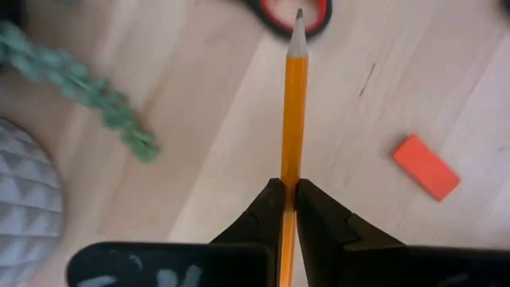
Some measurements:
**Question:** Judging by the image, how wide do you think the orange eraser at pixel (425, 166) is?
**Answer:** About 22 millimeters

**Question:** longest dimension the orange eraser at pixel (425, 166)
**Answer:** About 48 millimeters

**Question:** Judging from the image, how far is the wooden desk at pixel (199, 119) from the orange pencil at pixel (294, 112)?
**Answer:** About 100 millimeters

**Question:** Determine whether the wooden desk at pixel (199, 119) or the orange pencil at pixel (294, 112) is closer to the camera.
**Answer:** The orange pencil

